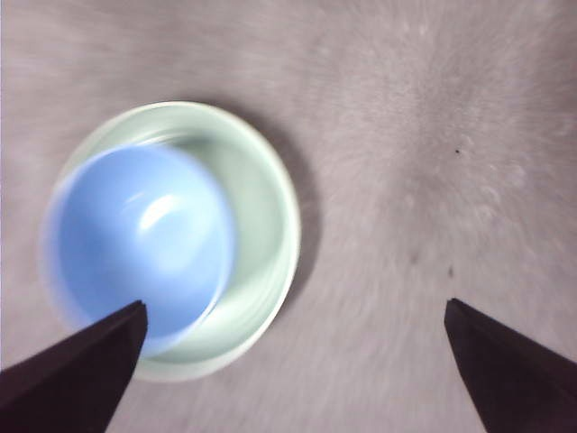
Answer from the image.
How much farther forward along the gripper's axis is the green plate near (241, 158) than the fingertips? 18.7cm
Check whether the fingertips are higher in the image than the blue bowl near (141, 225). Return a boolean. false
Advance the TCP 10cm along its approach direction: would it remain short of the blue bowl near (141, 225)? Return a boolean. true
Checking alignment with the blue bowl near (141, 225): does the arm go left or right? left
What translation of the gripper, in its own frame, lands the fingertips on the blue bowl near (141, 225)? 11.9cm to the left / 4.8cm down / 18.4cm forward
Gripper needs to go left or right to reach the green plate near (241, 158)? left
